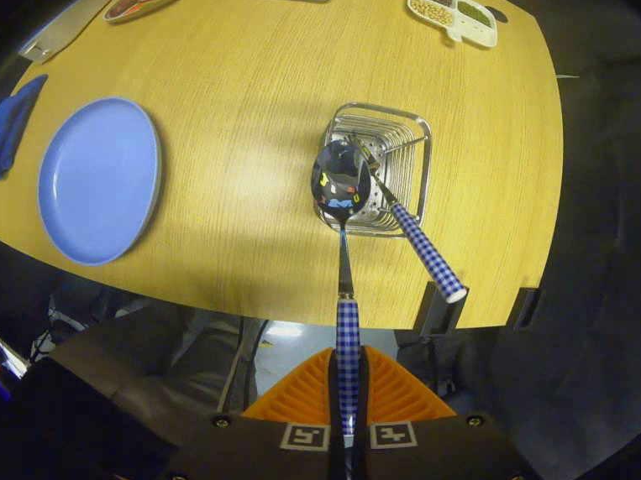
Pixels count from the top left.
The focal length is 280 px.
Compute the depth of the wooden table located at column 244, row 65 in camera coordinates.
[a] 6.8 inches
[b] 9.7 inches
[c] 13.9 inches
[b] 9.7 inches
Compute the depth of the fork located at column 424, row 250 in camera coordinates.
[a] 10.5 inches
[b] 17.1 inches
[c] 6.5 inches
[c] 6.5 inches
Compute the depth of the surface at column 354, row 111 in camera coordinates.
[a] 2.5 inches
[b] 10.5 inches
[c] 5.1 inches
[b] 10.5 inches
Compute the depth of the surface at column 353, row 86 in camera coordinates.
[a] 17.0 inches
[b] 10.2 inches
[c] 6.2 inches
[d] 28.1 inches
[b] 10.2 inches
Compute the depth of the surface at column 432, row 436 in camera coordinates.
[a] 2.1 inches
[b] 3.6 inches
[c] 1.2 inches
[a] 2.1 inches
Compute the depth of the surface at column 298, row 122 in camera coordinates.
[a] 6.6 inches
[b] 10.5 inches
[b] 10.5 inches
